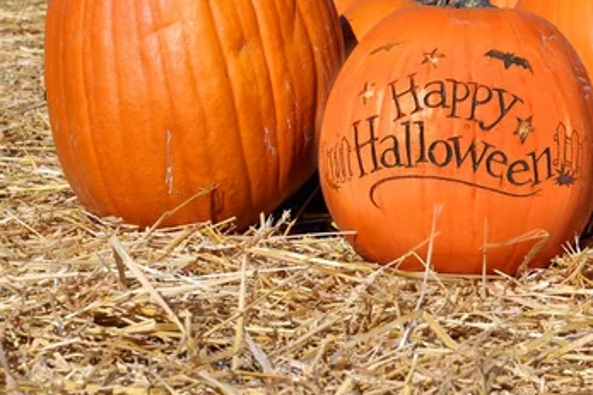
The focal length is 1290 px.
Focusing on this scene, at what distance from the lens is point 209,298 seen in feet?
9.59

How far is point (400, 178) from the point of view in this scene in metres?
2.98

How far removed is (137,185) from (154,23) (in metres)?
0.42

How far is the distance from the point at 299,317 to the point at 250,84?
686 millimetres

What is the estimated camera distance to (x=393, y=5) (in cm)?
372

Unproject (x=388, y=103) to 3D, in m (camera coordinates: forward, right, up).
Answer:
(2.98, 0.21, 0.22)

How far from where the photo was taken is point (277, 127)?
10.9 feet

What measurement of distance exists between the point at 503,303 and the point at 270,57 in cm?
88

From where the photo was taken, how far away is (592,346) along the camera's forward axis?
8.70ft

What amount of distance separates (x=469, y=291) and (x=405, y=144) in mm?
368

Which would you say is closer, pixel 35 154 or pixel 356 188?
pixel 356 188

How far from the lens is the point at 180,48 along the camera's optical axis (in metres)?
3.21

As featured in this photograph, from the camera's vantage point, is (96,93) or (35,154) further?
(35,154)

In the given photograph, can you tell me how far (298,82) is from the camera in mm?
3329

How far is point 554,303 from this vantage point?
2.89 meters

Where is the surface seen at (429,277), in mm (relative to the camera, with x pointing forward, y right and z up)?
(3010, 310, -187)

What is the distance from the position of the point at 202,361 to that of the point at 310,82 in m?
1.01

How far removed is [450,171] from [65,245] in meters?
1.04

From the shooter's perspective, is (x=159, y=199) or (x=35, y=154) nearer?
(x=159, y=199)

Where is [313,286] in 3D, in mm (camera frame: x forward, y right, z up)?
(3034, 40, -207)

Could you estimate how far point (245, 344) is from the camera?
270 cm
